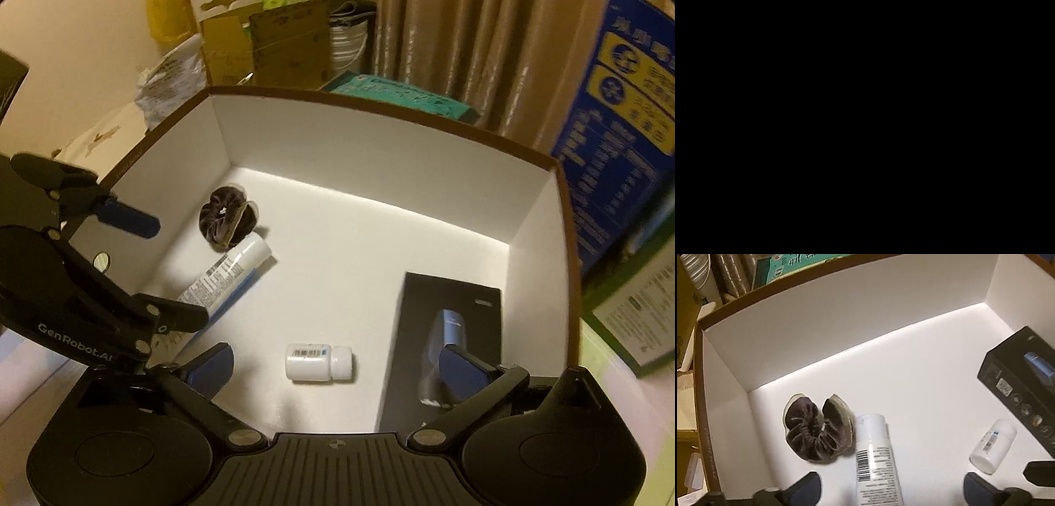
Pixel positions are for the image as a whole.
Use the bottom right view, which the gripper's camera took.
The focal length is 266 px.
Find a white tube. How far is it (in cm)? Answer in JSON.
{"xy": [877, 479], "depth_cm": 20.3}
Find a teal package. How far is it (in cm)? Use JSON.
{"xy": [823, 256], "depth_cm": 31.1}
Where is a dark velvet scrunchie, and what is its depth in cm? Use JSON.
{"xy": [816, 429], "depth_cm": 21.3}
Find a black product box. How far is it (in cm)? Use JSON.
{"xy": [1041, 390], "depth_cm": 21.8}
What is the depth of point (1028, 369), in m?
0.228
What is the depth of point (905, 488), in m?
0.221
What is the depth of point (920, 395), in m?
0.263
